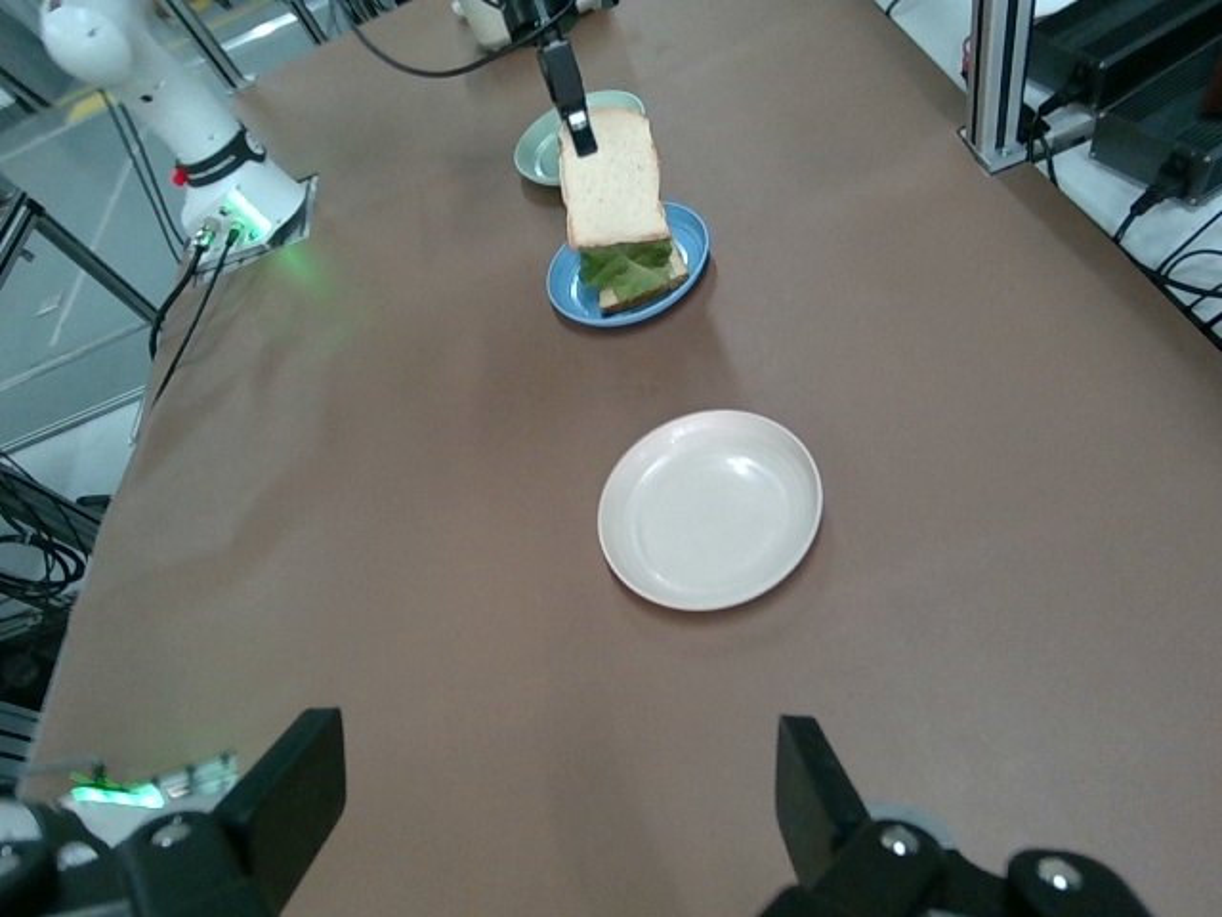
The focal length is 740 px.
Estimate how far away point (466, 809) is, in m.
0.588
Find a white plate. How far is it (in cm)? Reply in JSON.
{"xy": [711, 507], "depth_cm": 66.0}
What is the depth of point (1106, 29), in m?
0.772
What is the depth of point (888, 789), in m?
0.496
